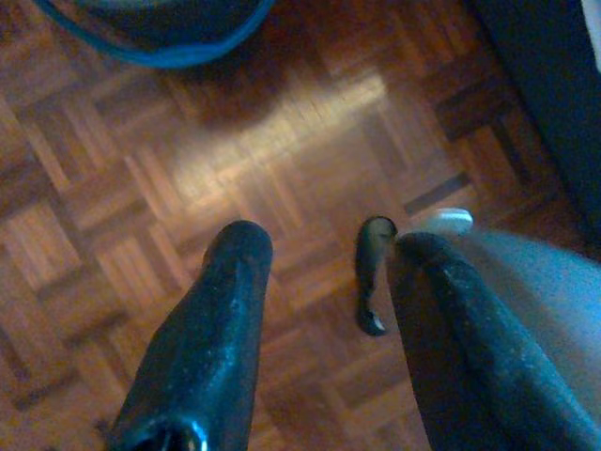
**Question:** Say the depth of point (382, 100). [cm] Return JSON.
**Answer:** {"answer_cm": 60.0}

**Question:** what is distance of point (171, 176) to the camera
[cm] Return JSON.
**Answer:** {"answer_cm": 61.2}

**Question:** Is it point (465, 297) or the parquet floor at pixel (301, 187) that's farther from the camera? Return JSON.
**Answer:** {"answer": "parquet floor at pixel (301, 187)"}

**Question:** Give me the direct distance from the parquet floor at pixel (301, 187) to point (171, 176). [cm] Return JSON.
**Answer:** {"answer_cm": 21.0}

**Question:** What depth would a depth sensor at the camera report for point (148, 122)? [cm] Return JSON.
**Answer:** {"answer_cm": 60.5}

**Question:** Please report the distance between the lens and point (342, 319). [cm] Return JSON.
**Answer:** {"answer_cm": 62.5}

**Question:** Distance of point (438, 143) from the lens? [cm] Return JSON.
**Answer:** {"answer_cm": 60.4}

